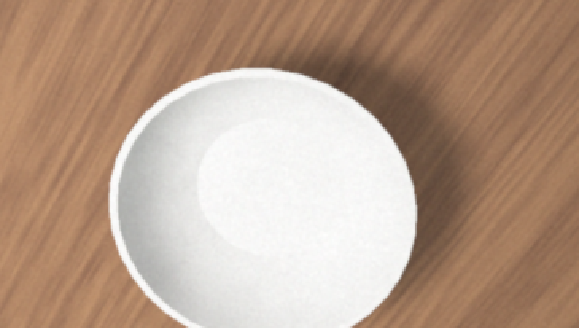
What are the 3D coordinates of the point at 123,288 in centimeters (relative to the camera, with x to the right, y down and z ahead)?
(-8.4, 6.4, 35.8)

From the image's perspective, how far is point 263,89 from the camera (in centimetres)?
29.5

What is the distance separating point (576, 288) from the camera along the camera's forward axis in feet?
1.106

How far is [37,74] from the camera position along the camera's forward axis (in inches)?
12.70

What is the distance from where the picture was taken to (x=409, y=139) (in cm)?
31.8

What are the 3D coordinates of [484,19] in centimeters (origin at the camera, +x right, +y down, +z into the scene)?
(8.5, -6.2, 29.6)

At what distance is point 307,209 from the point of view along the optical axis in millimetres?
330

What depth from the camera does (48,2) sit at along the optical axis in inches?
12.24

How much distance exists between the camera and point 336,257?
0.330m

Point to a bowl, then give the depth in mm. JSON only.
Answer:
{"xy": [263, 209], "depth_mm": 332}

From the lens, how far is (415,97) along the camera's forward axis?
1.019 ft
